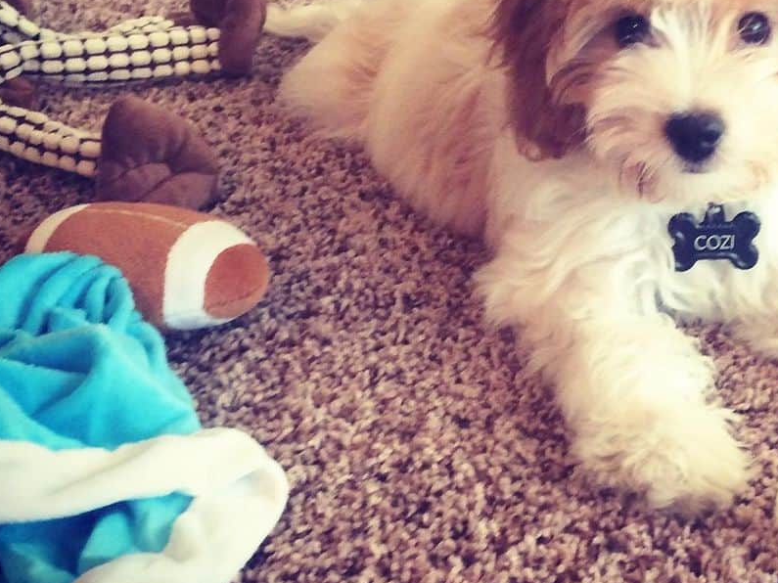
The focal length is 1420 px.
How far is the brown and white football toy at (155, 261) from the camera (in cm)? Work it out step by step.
Endpoints: (66, 208), (247, 312)
Real span ≈ 9.1 cm
Apparent span = √((247 - 66)² + (312 - 208)²) = 209 px
Depth = focal length × real span / apparent span = 1420 × 9.1 / 209 = 61.8 cm
